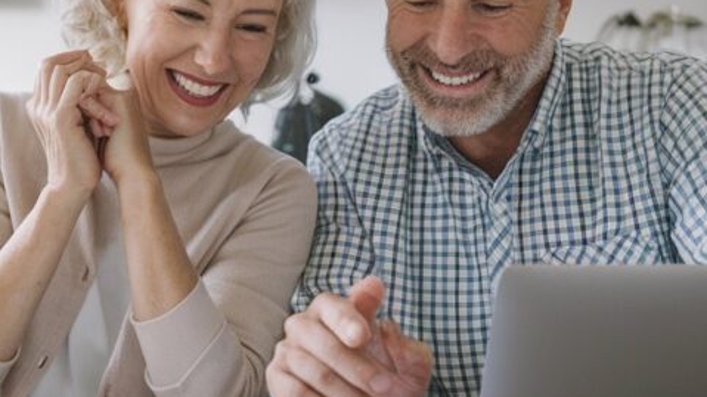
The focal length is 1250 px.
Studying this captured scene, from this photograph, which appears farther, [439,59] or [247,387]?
[439,59]

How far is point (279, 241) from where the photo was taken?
1.51 metres

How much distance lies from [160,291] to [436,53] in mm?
497

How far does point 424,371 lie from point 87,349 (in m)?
0.53

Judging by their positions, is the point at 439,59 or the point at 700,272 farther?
the point at 439,59

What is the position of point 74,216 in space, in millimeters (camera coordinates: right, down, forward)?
(-304, 19, 1347)

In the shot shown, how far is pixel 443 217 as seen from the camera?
161 centimetres

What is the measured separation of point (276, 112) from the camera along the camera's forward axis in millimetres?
3358

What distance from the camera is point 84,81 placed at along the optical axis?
144 cm

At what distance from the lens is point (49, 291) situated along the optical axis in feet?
4.73

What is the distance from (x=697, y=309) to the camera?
840mm

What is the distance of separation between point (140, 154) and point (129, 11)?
269 millimetres

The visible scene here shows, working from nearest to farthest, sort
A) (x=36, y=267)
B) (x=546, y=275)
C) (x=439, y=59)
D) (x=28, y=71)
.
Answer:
(x=546, y=275), (x=36, y=267), (x=439, y=59), (x=28, y=71)

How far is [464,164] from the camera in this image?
5.30ft

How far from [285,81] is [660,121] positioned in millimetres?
492

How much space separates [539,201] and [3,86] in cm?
223

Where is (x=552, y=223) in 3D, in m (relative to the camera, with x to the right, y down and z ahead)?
(0.25, 0.03, 1.59)

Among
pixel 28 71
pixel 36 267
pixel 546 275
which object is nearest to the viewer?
pixel 546 275

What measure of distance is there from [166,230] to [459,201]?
43 cm

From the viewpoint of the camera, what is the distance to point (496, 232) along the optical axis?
5.21ft

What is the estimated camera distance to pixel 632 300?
2.72ft

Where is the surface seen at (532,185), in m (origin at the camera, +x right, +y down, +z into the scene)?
(0.22, -0.02, 1.60)

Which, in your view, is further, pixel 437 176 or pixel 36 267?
pixel 437 176
